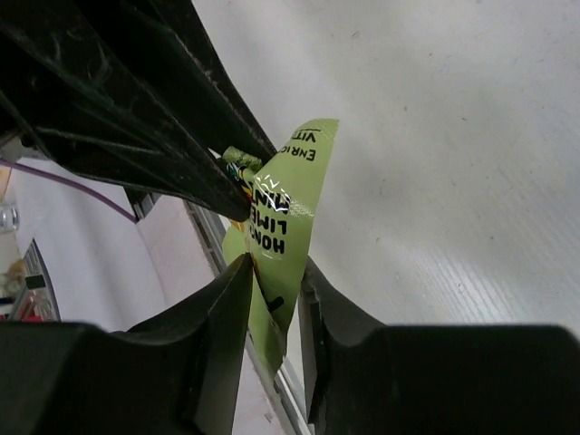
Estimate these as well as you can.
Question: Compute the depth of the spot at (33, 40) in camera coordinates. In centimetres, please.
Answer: 8.6

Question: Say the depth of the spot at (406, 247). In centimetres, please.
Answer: 23.7

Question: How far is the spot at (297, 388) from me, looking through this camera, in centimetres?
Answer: 31.0

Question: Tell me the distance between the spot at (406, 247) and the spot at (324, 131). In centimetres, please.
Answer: 14.9

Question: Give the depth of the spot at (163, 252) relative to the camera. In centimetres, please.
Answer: 42.5

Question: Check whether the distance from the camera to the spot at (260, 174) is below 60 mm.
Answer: Nope.

